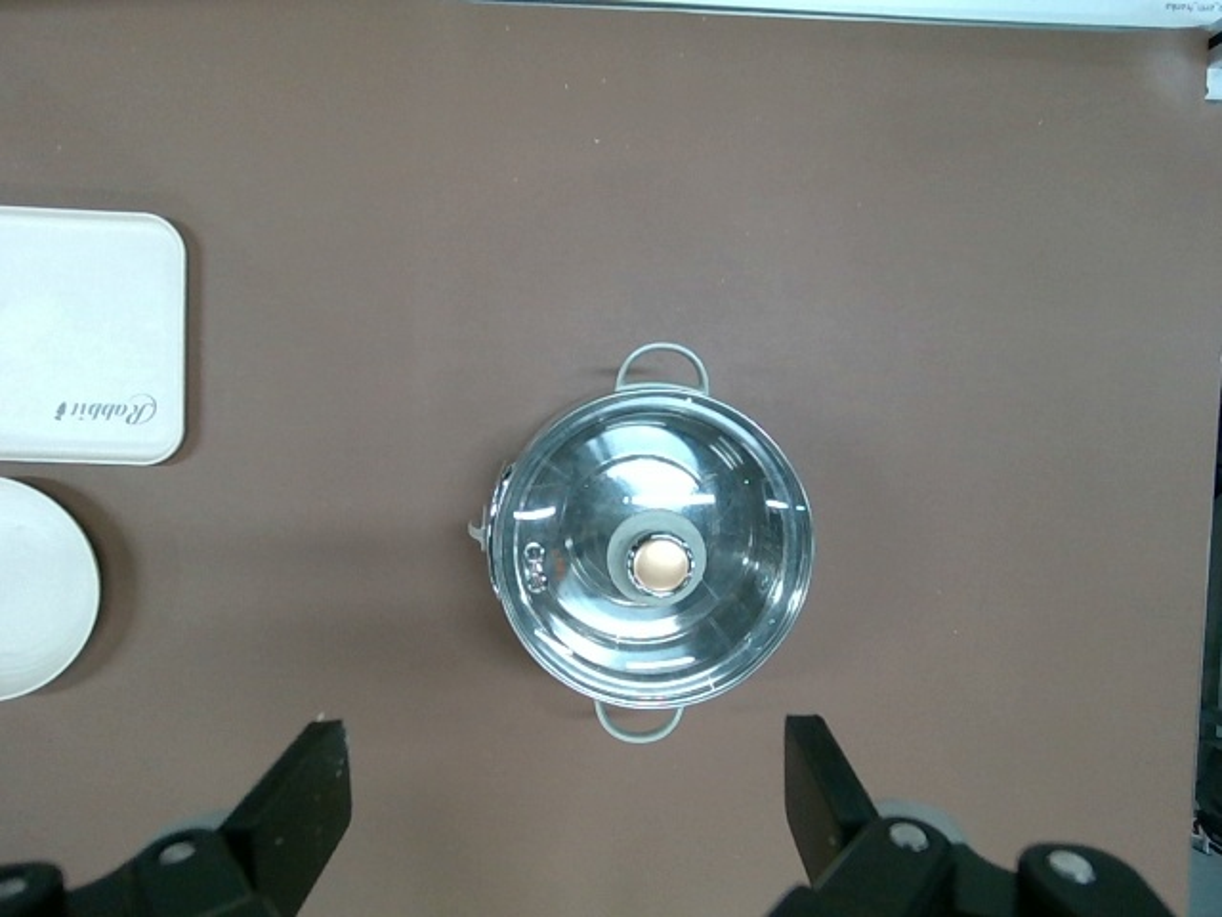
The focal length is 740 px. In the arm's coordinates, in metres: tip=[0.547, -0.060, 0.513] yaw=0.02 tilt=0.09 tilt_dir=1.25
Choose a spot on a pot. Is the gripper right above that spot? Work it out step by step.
Pot: at (650, 558)
Where the gripper would land: (582, 512)
Gap right in the image: about 0.047 m
Gap up in the image: about -0.019 m
Image right, in the arm's axes = (cos(yaw), sin(yaw)) = (cos(0.02), sin(0.02)) = (1.000, 0.020)
Image up, in the arm's axes = (-sin(yaw), cos(yaw)) = (-0.020, 1.000)
Move = gap right * image right + gap up * image up = 0.047 * (1.000, 0.020) + (-0.019) * (-0.020, 1.000) = (0.047, -0.018) m
New position = tip + move = (0.547, -0.060) + (0.047, -0.018) = (0.594, -0.078) m
Distance to move = sqrt(0.047^2 + (-0.018)^2) = 0.050 m
Lined up (within 0.02 m)? 0.050 >= 0.02, so no
